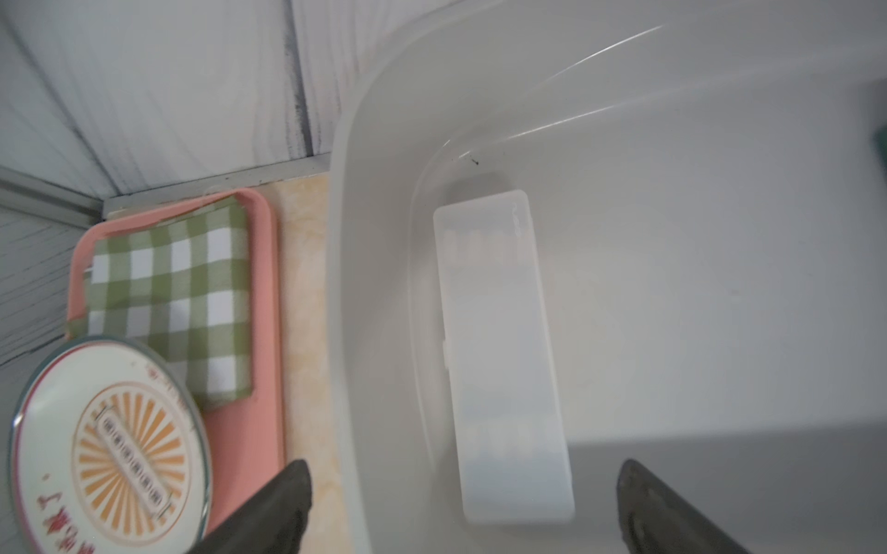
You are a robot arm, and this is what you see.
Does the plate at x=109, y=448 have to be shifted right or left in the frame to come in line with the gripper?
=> right
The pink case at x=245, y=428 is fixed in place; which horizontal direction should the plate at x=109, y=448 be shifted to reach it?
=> right
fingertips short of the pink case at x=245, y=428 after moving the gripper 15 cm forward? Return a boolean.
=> false
